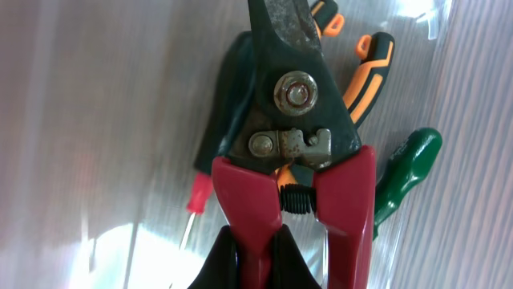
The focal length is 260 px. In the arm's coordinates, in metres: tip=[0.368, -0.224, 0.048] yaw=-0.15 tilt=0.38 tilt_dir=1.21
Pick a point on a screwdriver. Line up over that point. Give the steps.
Screwdriver: pixel (412, 159)
Going straight down, the gripper lands at: (254, 237)
Gap right in the image: about 0.091 m
Gap up in the image: about 0.023 m
Image right, in the arm's axes = (cos(yaw), sin(yaw)) = (cos(-0.15), sin(-0.15)) = (0.989, -0.149)
Image up, in the arm's axes = (-sin(yaw), cos(yaw)) = (0.149, 0.989)
Move = gap right * image right + gap up * image up = 0.091 * (0.989, -0.149) + 0.023 * (0.149, 0.989) = (0.093, 0.009) m
Goal = tip + move = (0.368, -0.224) + (0.093, 0.009) = (0.461, -0.215) m
Distance to move = sqrt(0.093^2 + 0.009^2) = 0.093 m
Lined up before the move (within 0.02 m)? 0.093 >= 0.02, so no
